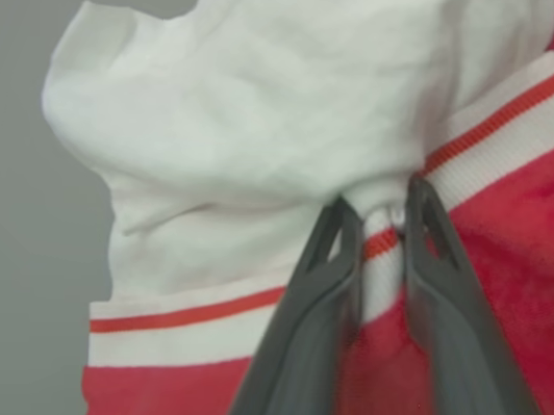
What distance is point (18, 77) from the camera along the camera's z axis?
40.4 centimetres

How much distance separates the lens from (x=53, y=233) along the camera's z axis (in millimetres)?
454

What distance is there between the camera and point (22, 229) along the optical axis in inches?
17.85

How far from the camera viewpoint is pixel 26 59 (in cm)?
40.0
